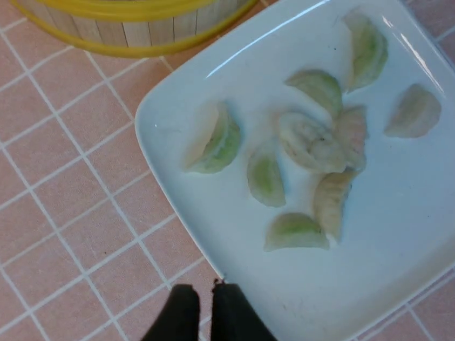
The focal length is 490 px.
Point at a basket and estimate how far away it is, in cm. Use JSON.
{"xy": [151, 27], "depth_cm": 34.0}
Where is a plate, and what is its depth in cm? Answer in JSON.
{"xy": [439, 188], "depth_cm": 37.7}
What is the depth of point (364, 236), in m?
0.37
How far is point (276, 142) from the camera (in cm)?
37.4
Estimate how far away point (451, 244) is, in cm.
37.0
